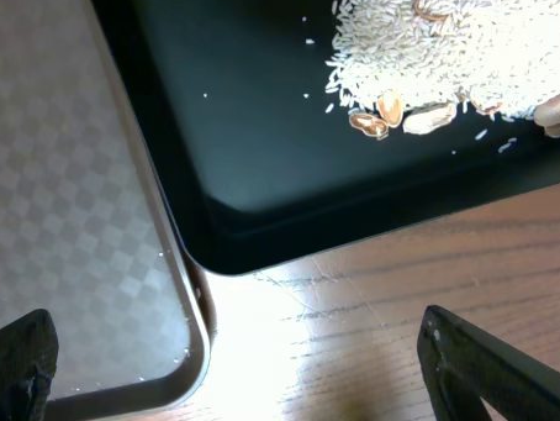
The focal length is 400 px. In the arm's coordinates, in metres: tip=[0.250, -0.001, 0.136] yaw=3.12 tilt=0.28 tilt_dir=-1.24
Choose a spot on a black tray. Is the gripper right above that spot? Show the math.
Black tray: pixel (286, 187)
Where the gripper would land: (255, 216)
Gap right in the image ≈ 0.019 m
Gap up in the image ≈ 0.017 m
Image right, in the arm's axes = (cos(yaw), sin(yaw)) = (cos(3.12), sin(3.12)) = (-1.000, 0.022)
Image up, in the arm's axes = (-sin(yaw), cos(yaw)) = (-0.022, -1.000)
Move = gap right × image right + gap up × image up = 0.019 × (-1.000, 0.022) + 0.017 × (-0.022, -1.000) = (-0.019, -0.017) m
New position = tip + move = (0.250, -0.001) + (-0.019, -0.017) = (0.231, -0.018) m
Length of the move = √((-0.019)² + (-0.017)²) = 0.025 m
Lined up (within 0.02 m)? 0.025 ≥ 0.02, so no
